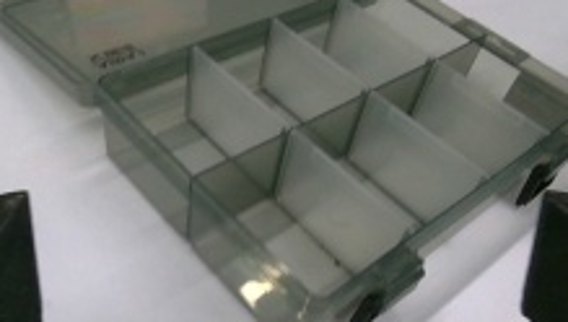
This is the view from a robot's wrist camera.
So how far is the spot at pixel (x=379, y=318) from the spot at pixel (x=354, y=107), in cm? 9.0 centimetres or so.
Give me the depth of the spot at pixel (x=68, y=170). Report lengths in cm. Approximately 24.3 centimetres.
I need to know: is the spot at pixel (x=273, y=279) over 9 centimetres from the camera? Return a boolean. True
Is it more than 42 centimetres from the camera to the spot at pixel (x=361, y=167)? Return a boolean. False
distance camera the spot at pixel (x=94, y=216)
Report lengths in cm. It's roughly 22.7 centimetres from the lens.
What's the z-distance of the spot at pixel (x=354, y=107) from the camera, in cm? Close to 25.1 centimetres.
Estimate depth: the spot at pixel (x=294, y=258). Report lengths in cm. Looks like 23.1 centimetres.
